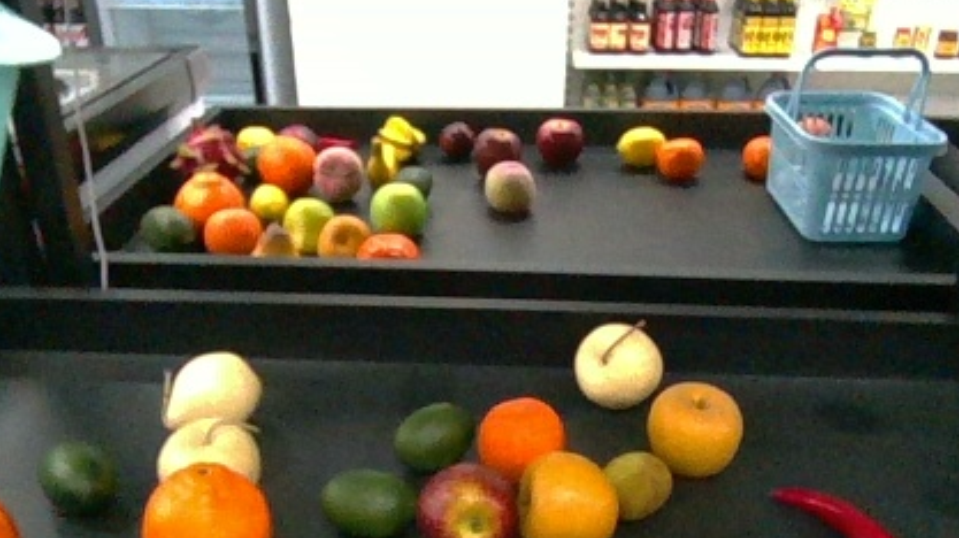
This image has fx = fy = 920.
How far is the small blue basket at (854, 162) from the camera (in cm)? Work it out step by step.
True size ≈ 28.6 cm
Opposite edges: (771, 145), (946, 145)
Size in the image = 946 − 771 = 175 px
Depth = focal length × true size / size in the image = 920 × 28.6 / 175 = 150.4 cm
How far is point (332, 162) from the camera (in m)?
1.587
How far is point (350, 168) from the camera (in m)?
1.591
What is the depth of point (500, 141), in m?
1.718
